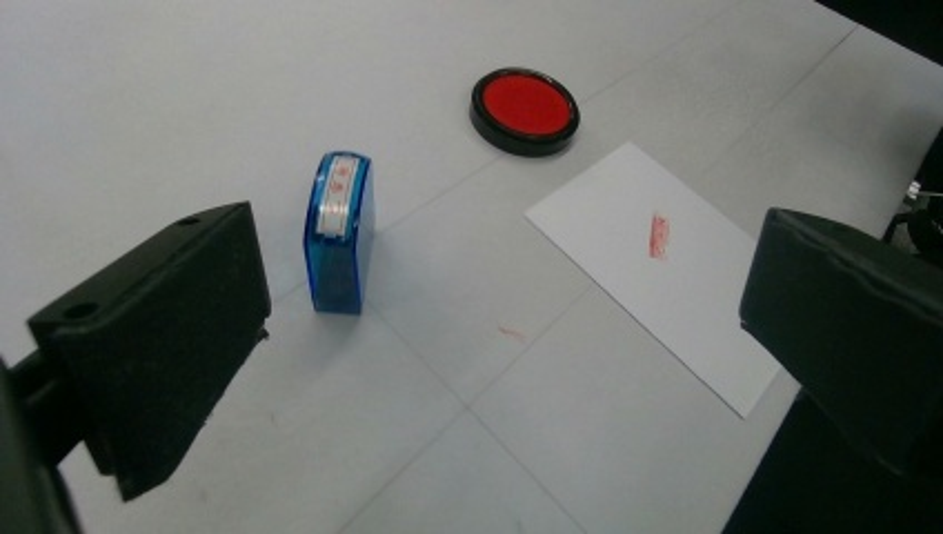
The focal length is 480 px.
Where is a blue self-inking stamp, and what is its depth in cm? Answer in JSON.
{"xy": [339, 225], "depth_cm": 17.6}
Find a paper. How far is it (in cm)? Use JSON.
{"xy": [650, 239], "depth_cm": 27.1}
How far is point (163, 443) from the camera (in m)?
0.06
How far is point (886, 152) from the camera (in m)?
0.36
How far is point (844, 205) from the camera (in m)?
0.32
